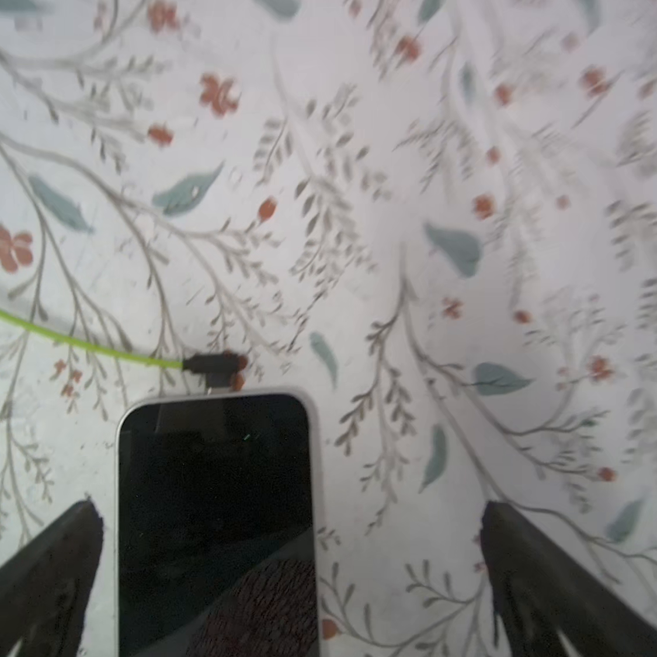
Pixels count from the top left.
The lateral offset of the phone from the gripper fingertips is 3.1 centimetres left.
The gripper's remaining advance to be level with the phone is 3.6 centimetres.
